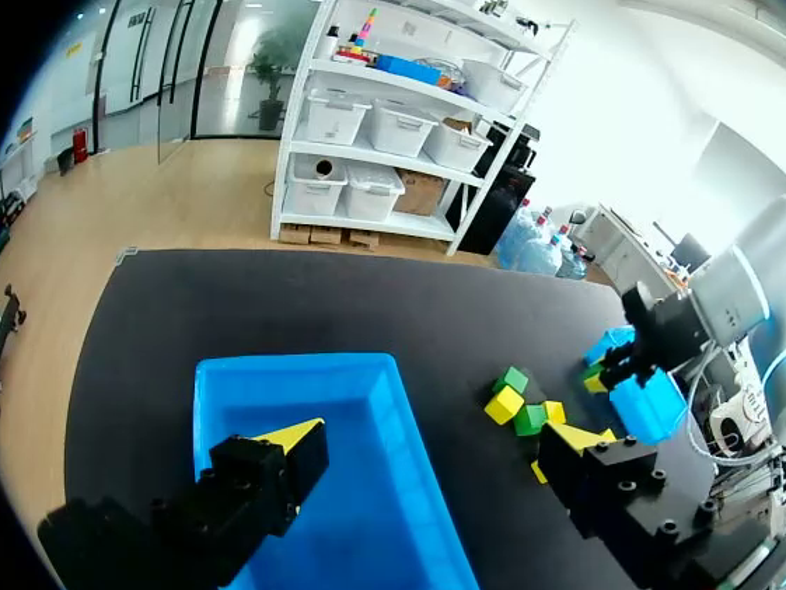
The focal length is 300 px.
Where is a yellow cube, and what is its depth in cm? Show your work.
Location: (507, 401)
Endpoints: (492, 418), (518, 392)
Apparent size = sqrt((518 - 492)**2 + (418 - 392)**2) = 37 px
True size ~ 4.3 cm
Distance = focal length * true size / apparent size = 300 * 4.3 / 37 = 34.9 cm
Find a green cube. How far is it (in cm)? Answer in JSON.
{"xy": [528, 419], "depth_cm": 32.0}
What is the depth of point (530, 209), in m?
1.984
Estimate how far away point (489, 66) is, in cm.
103.8
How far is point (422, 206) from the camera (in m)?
1.720
